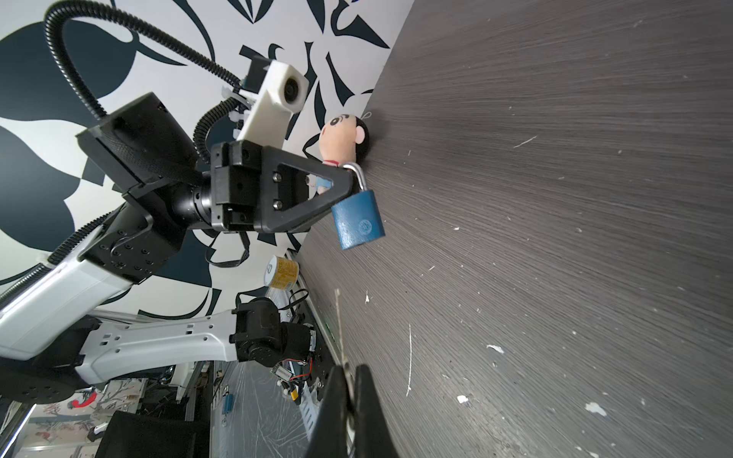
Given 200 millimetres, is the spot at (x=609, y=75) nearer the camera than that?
no
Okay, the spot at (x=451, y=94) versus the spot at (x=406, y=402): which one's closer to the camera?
the spot at (x=406, y=402)
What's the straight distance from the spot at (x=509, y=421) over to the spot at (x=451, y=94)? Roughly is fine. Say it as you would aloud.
four hundred nine millimetres
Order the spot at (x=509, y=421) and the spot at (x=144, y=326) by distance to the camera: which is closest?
the spot at (x=509, y=421)
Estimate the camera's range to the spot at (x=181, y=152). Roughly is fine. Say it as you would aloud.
two hundred thirty-two millimetres
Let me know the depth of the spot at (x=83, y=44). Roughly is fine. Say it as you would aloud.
four hundred fifty-five millimetres
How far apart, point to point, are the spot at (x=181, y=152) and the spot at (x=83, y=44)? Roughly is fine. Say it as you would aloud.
four hundred sixty-two millimetres
